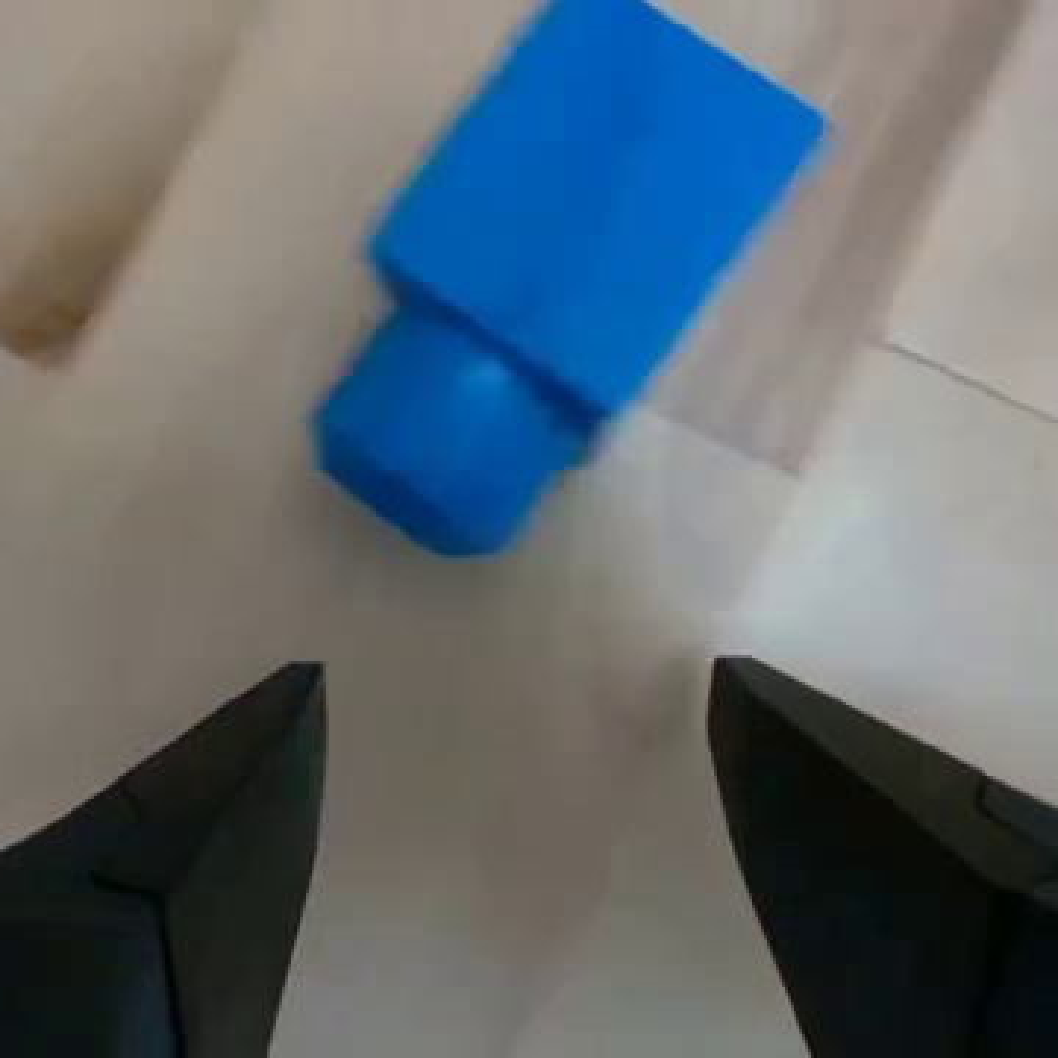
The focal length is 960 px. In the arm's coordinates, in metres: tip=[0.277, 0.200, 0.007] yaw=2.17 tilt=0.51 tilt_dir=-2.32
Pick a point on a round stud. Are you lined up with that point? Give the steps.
Round stud: at (448, 436)
Where the gripper would land: (525, 692)
Offset right in the picture ~ -0.007 m
Offset up in the picture ~ 0.028 m
Picture right, in the arm's axes = (cos(yaw), sin(yaw)) = (cos(2.17), sin(2.17)) = (-0.564, 0.826)
Picture up, in the arm's axes = (-sin(yaw), cos(yaw)) = (-0.826, -0.564)
Move = offset right * picture right + offset up * picture up = -0.007 * (-0.564, 0.826) + 0.028 * (-0.826, -0.564) = (-0.019, -0.022) m
New position = tip + move = (0.277, 0.200) + (-0.019, -0.022) = (0.258, 0.178) m
Length of the move = sqrt((-0.019)**2 + (-0.022)**2) = 0.029 m
Lined up (within 0.02 m)? 0.029 >= 0.02, so no
